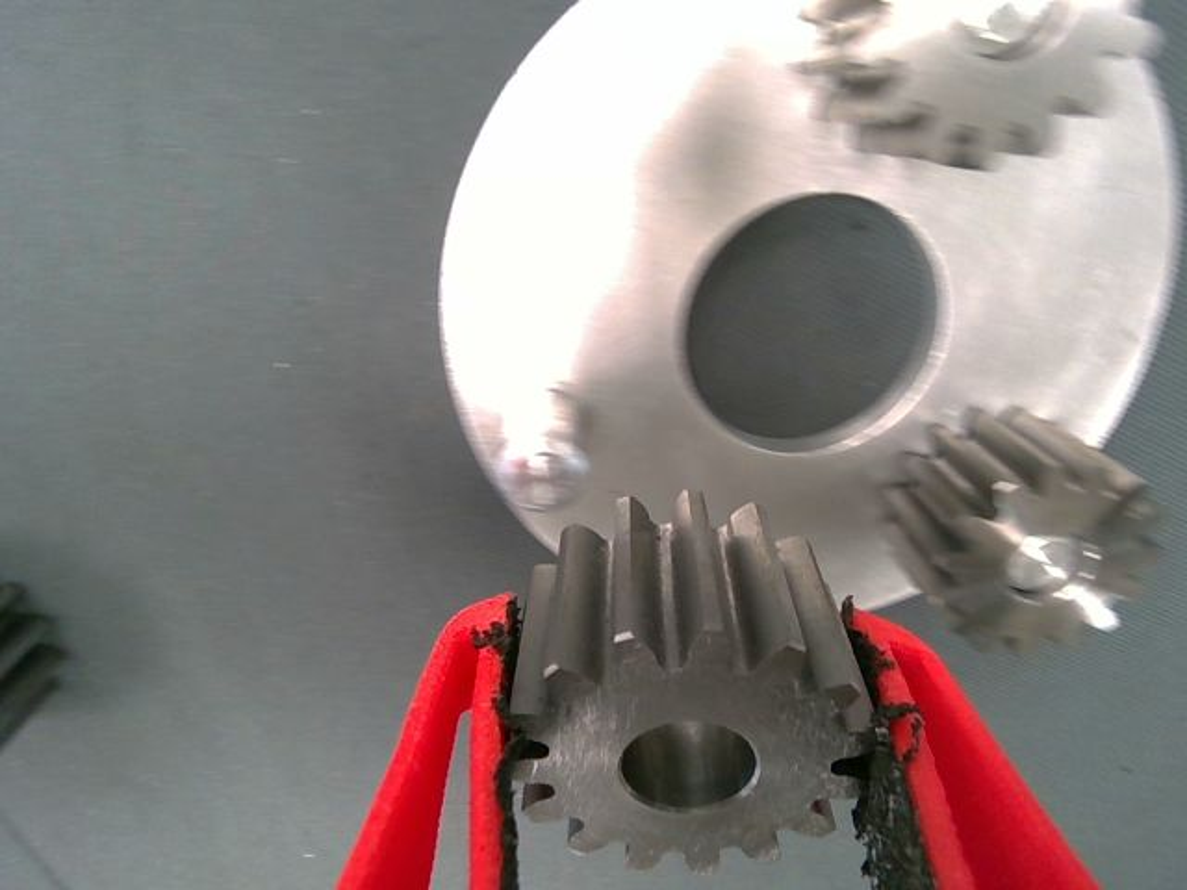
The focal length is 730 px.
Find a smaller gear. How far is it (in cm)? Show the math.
Pixel: (1021, 527)
Edges: (954, 624), (1082, 442)
Size in the image = sqrt((1082 - 954)^2 + (624 - 442)^2) = 223 px
Real size ≈ 4.0 cm
Depth = focal length * real size / size in the image = 730 * 4.0 / 223 = 13.1 cm
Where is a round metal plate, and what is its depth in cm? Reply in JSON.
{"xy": [653, 125], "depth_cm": 12.1}
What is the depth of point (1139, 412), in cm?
15.6
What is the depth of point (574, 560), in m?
0.086
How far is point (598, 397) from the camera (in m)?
0.140
